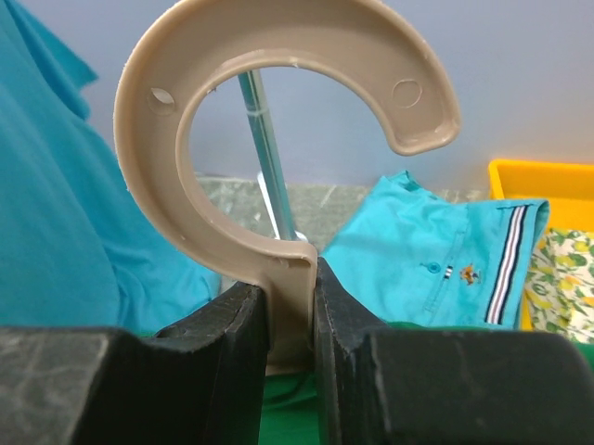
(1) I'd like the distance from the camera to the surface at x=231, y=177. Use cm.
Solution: Around 71.3 cm
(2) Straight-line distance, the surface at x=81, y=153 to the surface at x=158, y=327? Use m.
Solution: Around 0.244 m
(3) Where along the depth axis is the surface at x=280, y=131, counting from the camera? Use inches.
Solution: Around 24.7 in
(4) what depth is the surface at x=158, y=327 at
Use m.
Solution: Around 0.475 m
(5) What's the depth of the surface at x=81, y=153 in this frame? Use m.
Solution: Around 0.458 m
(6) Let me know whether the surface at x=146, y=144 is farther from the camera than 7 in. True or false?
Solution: False
